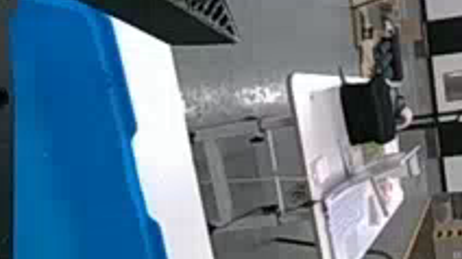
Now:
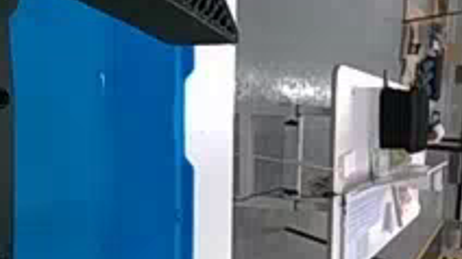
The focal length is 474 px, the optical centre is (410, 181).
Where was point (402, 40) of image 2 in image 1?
[353, 27]
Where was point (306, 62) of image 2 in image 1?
[262, 69]
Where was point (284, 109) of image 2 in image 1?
[248, 126]
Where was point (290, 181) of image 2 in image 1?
[269, 197]
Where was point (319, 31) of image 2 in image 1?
[267, 36]
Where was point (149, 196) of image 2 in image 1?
out of view
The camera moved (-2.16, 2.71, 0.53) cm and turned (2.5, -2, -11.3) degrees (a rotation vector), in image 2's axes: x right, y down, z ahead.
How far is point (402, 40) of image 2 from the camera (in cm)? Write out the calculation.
Match in image 1: (353, 27)
Lens distortion: small
Without the rotation = (353, 27) rotated by (-2.5, 2, 11.3) degrees = (399, 43)
Disparity in x = 399 - 402 = -3 px, too small to triangulate
Depth ≈ 462.4 cm
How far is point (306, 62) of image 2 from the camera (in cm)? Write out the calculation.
Match in image 1: (262, 69)
Lens distortion: small
Without the rotation = (262, 69) rotated by (-2.5, 2, 11.3) degrees = (304, 67)
Disparity in y = 67 - 62 = 5 px, too small to triangulate
Depth ≈ 263.0 cm
